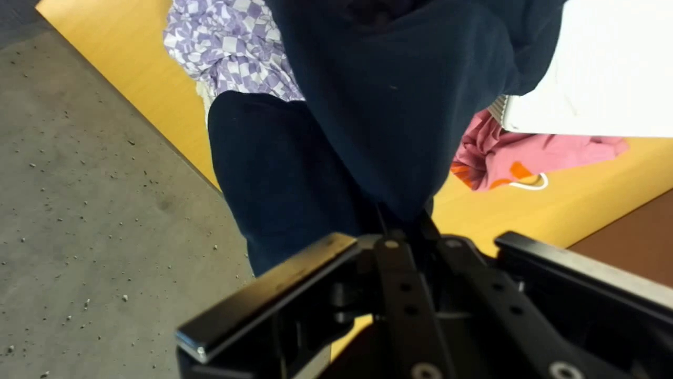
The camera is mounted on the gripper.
Quick one: depth of the surface at [630, 191], in centimetres? Answer in a sentence.
=> It's 63.9 centimeters away.
Could you estimate how far the surface at [156, 171] is from the camera, in centimetres? Answer in a sentence.
=> It's 60.2 centimeters away.
Which one is farther, camera-wise: the surface at [427, 330] or the surface at [75, 252]? Tell me briefly.
=> Farther: the surface at [75, 252]
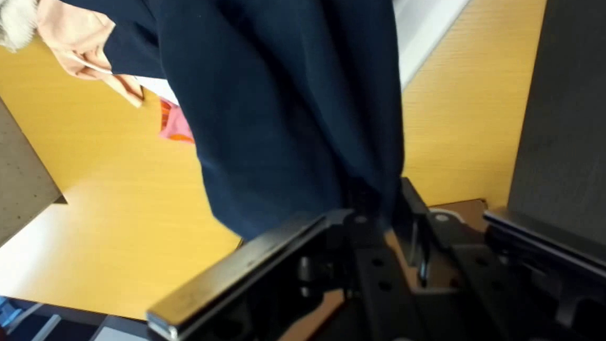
Quick one: depth of the surface at [249, 271], in centimetres? Answer in a sentence.
=> It's 10.2 centimeters away.
Could you estimate how far the surface at [13, 6] is from the camera, in centimetres? Answer in a sentence.
=> It's 54.0 centimeters away.
Which one is farther, camera-wise: the surface at [459, 203] or the surface at [157, 324]? Tell me briefly.
=> Farther: the surface at [459, 203]
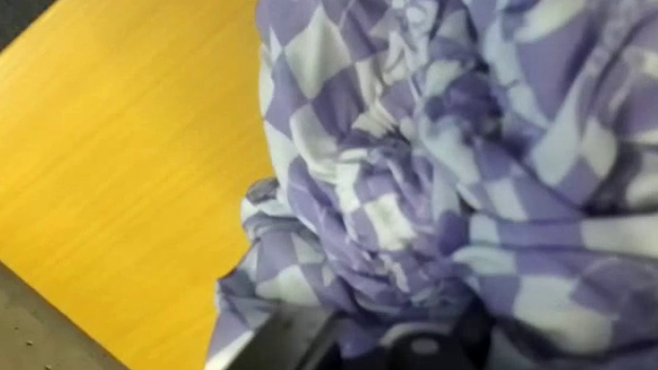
Quick one: depth of the surface at [602, 329], in centimetres? Answer in a sentence.
=> It's 11.8 centimeters away.
Could you estimate how far the surface at [180, 263] is from the camera, in centimetres? Answer in a sentence.
=> It's 43.1 centimeters away.
Which one is farther, camera-wise: the surface at [566, 110] or the surface at [167, 272]? Tell me briefly.
=> Farther: the surface at [167, 272]
